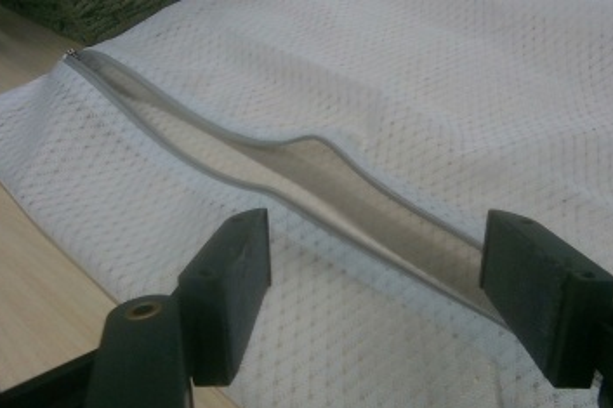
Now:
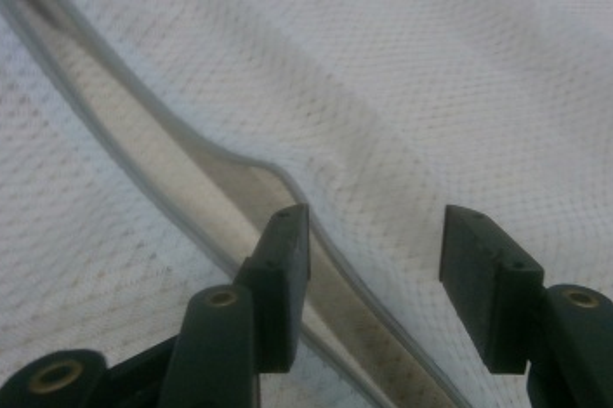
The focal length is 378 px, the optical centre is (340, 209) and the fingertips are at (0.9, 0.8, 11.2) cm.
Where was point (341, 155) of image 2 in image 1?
[361, 127]
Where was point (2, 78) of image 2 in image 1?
[112, 137]
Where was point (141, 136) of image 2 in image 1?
[211, 153]
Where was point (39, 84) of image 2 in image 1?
[136, 134]
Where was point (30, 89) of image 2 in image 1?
[131, 139]
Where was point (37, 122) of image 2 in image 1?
[140, 160]
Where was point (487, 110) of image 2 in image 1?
[469, 70]
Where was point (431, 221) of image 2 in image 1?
[453, 156]
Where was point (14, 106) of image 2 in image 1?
[123, 153]
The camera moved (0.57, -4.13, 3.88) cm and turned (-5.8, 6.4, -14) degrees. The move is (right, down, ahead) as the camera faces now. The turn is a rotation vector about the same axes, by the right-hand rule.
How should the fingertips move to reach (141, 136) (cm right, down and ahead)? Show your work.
Same point in image 1: (211, 153)
Lens distortion: small
With the camera's turn undone = (211, 153) rotated by (5.8, -6.4, 14) degrees = (182, 73)
Disparity in y = 73 - 136 = -63 px
Pixels from centre = 73 - 209 = -136 px
Depth = (focal length · move down - pixels from centre · move ahead) / disparity = (378 · (-4.13) - (-136) · 3.88) / (-63) = (-1561.14 - (-527.68)) / (-63) = -1033.46 / (-63) = 16.4 cm
Right of the camera = (x - centre x) · depth / focal length = (141 - 340) · 16.4 / 378 = -8.6 cm
Down from the camera = (y - centre y) · depth / focal length = (136 - 209) · 16.4 / 378 = -3.2 cm
Offset = (right, down, depth) - fingertips = (-8.6, -3.2, 16.4) - (0.9, 0.8, 11.2) = (-9.5, -4.0, 5.2) cm
Between the fingers? no
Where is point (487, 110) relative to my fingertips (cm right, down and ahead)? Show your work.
Same point in image 1: (469, 70)
Lens distortion: small
With the camera's turn undone = (469, 70) rotated by (5.8, -6.4, 14) degrees = (462, 62)
Disparity in y = 62 - 110 = -48 px
Pixels from centre = 62 - 209 = -147 px
Depth = (focal length · move down - pixels from centre · move ahead) / disparity = (378 · (-4.13) - (-147) · 3.88) / (-48) = (-1561.14 - (-570.36)) / (-48) = -990.78 / (-48) = 20.6 cm
Right of the camera = (x - centre x) · depth / focal length = (487 - 340) · 20.6 / 378 = 8.0 cm
Down from the camera = (y - centre y) · depth / focal length = (110 - 209) · 20.6 / 378 = -5.4 cm
Offset = (right, down, depth) - fingertips = (8.0, -5.4, 20.6) - (0.9, 0.8, 11.2) = (7.1, -6.2, 9.4) cm
Between the fingers? no
